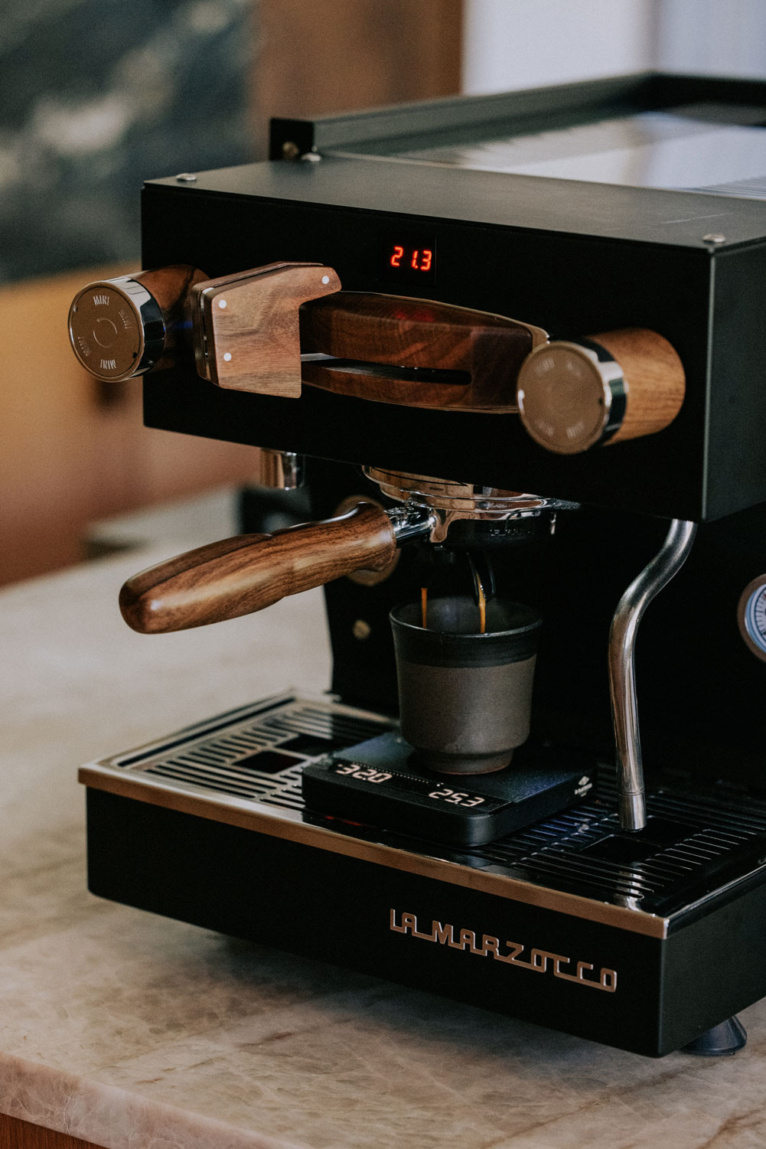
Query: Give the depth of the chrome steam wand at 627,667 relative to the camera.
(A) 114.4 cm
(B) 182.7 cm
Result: A
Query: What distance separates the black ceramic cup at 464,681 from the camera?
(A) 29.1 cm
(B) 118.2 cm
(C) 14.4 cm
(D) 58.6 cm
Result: B
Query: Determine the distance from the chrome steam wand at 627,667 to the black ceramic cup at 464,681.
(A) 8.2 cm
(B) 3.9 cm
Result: A
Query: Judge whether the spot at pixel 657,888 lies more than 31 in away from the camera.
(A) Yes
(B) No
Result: A
